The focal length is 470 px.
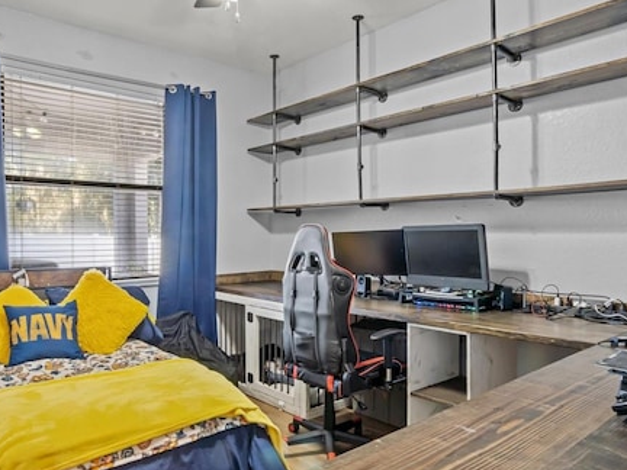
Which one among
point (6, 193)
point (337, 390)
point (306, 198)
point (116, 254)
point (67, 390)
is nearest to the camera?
point (67, 390)

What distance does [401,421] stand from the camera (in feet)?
9.62

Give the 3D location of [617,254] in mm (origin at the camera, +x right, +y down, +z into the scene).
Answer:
(1435, 91, 2413)

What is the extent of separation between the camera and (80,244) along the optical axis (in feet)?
10.2

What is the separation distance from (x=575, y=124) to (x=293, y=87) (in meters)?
2.21

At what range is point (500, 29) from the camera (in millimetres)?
2791

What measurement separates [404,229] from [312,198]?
3.77ft

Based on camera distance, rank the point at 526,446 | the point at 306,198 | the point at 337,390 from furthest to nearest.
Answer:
the point at 306,198 → the point at 337,390 → the point at 526,446

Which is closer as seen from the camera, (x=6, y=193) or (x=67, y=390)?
(x=67, y=390)

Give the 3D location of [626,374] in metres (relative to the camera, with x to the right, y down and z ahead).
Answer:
(0.62, 0.28, 1.02)

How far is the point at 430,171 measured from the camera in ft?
10.3

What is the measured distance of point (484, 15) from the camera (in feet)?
9.39

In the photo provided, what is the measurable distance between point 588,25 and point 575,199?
0.84 m

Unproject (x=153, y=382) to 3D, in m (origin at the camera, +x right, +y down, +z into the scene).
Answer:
(-0.67, 0.61, 1.88)

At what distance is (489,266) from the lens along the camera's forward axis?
9.39ft

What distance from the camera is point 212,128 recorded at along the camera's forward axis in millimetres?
3704

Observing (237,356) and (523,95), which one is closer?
(523,95)

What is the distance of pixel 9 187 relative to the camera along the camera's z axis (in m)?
2.82

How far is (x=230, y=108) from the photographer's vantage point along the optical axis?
3.93 meters

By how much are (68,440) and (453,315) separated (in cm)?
178

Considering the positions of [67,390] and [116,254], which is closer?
[67,390]

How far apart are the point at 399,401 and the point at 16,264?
8.44 feet

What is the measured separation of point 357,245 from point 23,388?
214 cm
